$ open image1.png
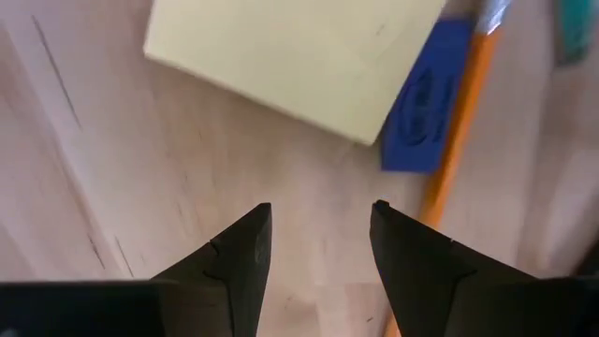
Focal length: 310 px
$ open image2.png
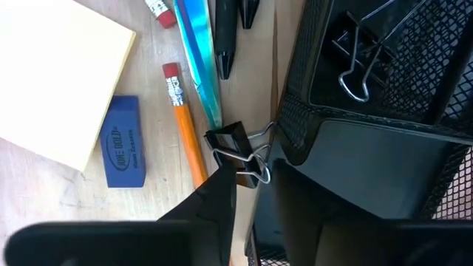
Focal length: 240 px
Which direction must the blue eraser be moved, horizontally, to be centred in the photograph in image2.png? right
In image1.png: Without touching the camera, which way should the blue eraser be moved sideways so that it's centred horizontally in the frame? left
